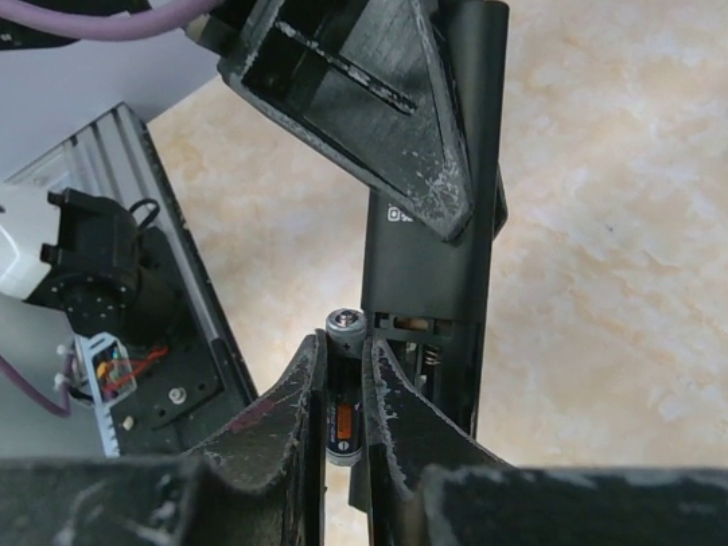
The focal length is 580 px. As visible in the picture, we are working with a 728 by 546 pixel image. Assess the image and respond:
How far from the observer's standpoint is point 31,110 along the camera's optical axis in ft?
2.15

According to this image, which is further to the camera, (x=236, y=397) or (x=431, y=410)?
(x=236, y=397)

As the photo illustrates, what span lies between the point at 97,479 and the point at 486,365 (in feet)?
1.33

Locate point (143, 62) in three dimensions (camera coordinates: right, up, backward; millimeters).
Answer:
(-258, 247, -676)

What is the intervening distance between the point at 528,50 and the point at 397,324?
1.468ft

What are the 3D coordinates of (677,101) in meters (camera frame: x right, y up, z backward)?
(0.251, 0.137, -0.461)

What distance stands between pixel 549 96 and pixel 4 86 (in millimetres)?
564

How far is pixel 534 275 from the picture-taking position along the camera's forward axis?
0.44 metres

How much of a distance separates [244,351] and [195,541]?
1.546 feet

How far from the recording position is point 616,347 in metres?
0.40

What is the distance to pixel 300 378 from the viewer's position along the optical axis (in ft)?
0.36

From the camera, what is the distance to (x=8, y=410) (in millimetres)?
539

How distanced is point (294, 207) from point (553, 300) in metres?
0.25

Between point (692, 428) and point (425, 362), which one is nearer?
point (425, 362)

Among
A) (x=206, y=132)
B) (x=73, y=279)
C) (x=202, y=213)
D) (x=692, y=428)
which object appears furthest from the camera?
(x=206, y=132)

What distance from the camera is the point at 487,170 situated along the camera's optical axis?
0.16 metres

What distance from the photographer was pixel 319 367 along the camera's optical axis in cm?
12.0

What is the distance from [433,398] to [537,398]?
26.2cm

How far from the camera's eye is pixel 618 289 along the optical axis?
0.41 meters

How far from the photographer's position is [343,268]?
495 mm

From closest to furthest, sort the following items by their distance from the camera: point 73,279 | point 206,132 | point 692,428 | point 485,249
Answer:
1. point 485,249
2. point 692,428
3. point 73,279
4. point 206,132

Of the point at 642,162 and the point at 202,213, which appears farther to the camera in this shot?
the point at 202,213

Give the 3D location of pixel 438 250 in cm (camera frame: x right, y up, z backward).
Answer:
(2.0, 0.6, -16.1)
